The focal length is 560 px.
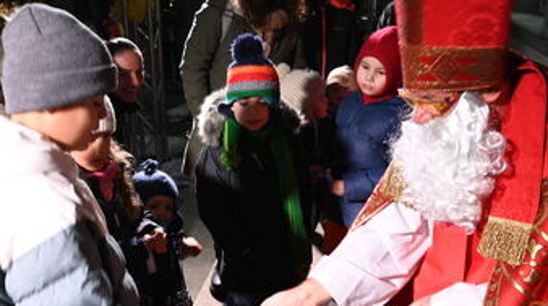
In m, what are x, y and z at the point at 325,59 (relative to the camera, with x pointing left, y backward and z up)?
(-0.38, -4.17, 0.71)

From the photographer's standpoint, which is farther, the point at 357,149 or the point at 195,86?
the point at 195,86

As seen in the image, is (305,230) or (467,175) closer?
(467,175)

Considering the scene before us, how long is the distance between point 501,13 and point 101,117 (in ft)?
3.82

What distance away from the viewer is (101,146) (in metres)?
2.25

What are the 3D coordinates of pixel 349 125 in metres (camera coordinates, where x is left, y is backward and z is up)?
(-0.43, -3.25, 0.16)

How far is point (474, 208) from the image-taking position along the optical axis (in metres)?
1.81

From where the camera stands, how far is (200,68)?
12.7 ft

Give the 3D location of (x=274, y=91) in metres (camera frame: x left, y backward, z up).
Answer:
(0.00, -2.89, 0.32)

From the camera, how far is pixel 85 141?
1514mm

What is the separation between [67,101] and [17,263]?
404 mm

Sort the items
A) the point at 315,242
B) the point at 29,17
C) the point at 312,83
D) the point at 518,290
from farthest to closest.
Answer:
the point at 315,242
the point at 312,83
the point at 518,290
the point at 29,17

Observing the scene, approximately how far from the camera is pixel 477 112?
5.68ft

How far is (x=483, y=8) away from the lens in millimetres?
1572

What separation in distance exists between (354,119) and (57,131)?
6.76ft

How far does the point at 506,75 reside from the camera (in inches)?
69.8

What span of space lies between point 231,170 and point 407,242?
1038 millimetres

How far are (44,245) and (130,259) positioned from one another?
1.30 meters

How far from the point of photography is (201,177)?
291cm

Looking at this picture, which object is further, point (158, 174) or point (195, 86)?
point (195, 86)

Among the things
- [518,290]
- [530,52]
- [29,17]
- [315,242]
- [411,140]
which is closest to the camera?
[29,17]

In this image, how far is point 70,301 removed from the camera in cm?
131

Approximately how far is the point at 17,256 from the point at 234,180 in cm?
161
